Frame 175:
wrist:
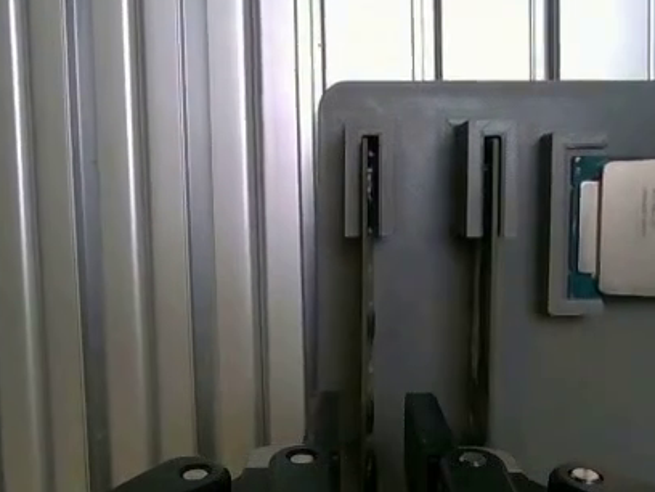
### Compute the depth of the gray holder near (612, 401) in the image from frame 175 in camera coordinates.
roughly 213 millimeters

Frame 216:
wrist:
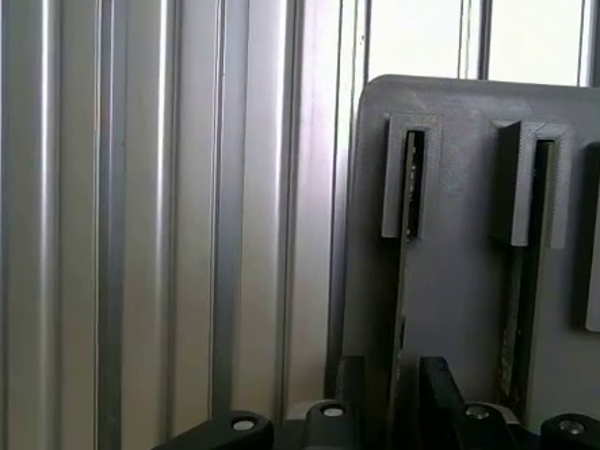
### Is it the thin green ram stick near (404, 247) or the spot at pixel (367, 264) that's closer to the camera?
the thin green ram stick near (404, 247)

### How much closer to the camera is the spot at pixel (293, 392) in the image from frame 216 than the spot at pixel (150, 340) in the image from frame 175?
41 millimeters

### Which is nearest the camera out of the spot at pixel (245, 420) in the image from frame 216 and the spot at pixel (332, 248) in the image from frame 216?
the spot at pixel (245, 420) in the image from frame 216

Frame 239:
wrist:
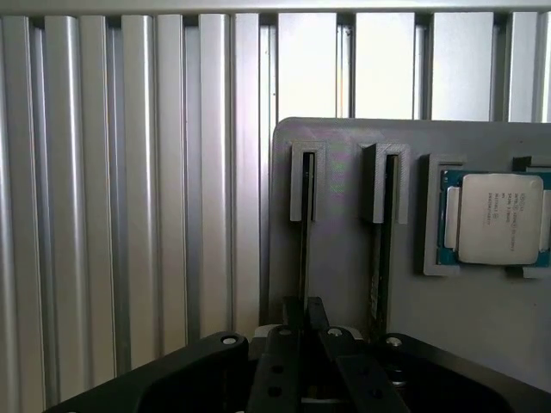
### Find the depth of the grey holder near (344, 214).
roughly 171 millimeters

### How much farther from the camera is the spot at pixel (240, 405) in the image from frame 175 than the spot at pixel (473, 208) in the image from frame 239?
69 millimeters

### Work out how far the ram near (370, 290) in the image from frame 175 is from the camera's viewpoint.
roughly 208 millimeters

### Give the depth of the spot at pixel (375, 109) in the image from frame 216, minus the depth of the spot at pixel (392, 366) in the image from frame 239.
71 millimeters

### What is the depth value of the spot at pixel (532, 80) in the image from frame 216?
roughly 168 millimeters

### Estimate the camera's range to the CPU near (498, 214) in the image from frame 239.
roughly 155 millimeters

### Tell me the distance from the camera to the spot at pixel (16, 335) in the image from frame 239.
roughly 185 millimeters

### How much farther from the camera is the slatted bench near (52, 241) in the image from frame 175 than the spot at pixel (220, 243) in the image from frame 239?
43 millimeters

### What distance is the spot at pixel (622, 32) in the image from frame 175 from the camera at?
roughly 210 millimeters

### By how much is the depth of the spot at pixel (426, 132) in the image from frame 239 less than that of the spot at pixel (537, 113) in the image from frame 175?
39 millimeters

